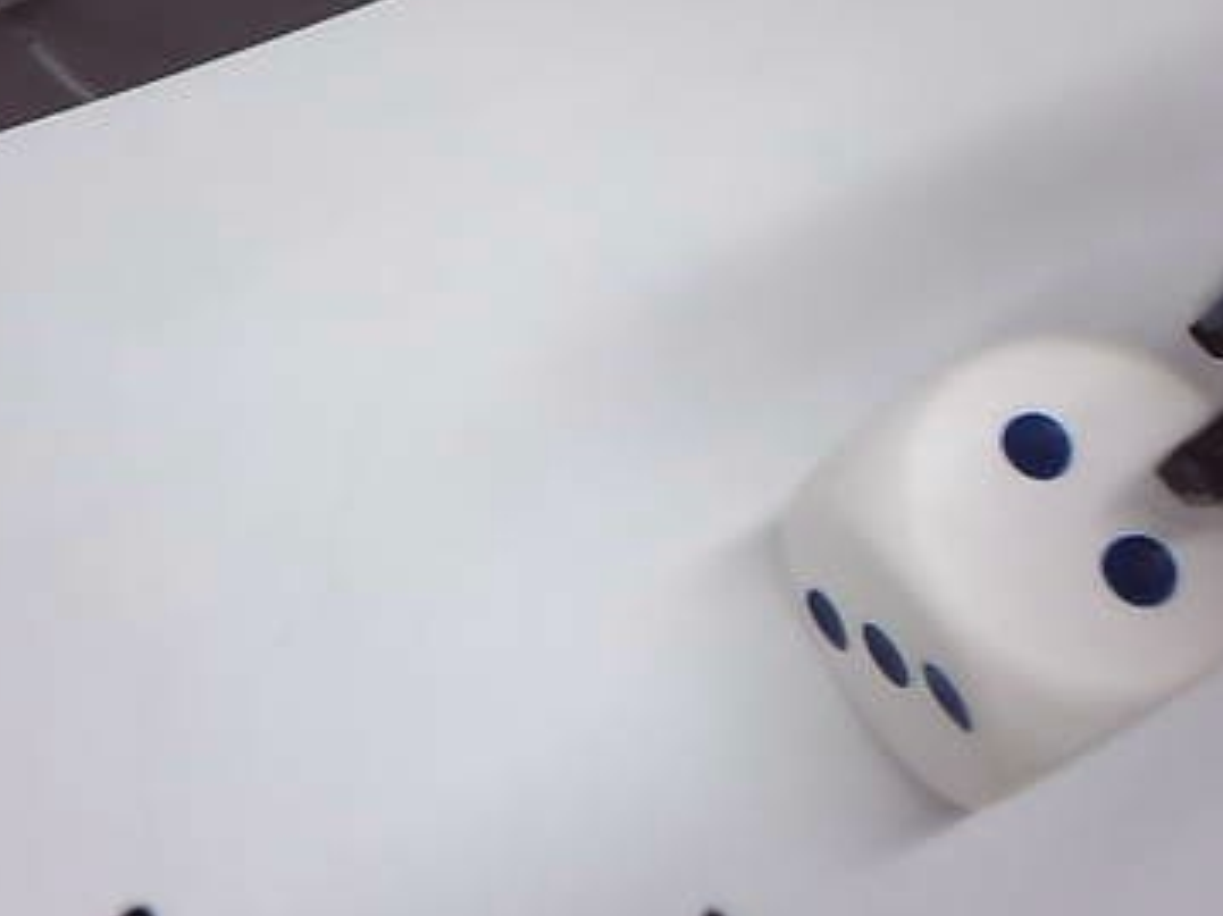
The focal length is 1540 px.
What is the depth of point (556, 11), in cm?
46.3
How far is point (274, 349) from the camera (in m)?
0.409
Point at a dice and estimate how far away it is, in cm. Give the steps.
Pixel: (1003, 577)
Edge pixels: (925, 390), (1132, 718)
Apparent span = sqrt((1132 - 925)^2 + (718 - 390)^2) = 388 px
Physical span: about 7.7 cm
Distance from the camera = focal length * physical span / apparent span = 1540 * 7.7 / 388 = 30.6 cm
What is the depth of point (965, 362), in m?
0.338
